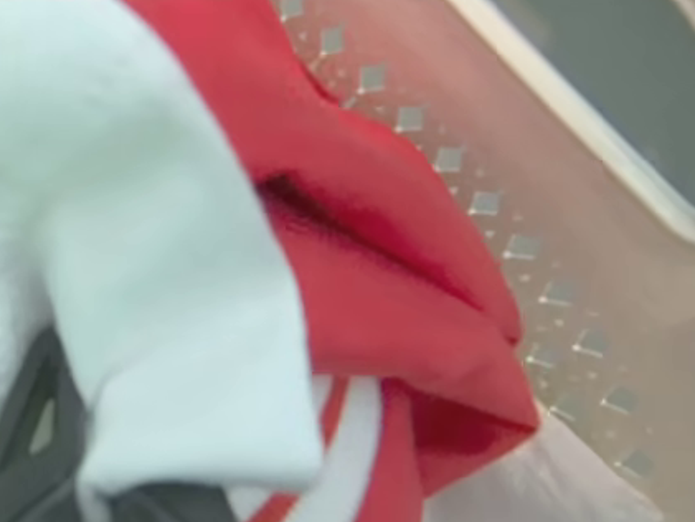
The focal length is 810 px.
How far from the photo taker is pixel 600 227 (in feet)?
0.606

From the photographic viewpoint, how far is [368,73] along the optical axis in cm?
19.8

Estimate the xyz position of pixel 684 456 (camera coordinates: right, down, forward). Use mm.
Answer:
(66, 40, 189)

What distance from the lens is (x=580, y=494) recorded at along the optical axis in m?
0.204

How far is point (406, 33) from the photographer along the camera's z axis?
0.608 feet

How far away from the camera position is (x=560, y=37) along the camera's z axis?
1.177 ft

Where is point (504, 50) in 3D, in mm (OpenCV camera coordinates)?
(29, -41, 176)

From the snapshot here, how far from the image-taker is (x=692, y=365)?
0.602 ft

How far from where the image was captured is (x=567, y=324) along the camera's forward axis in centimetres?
20.0

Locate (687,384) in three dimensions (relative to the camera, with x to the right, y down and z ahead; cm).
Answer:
(6.4, 2.5, 18.6)

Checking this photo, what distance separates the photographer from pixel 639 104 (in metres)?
0.365

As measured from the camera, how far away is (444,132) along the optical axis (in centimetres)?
19.5
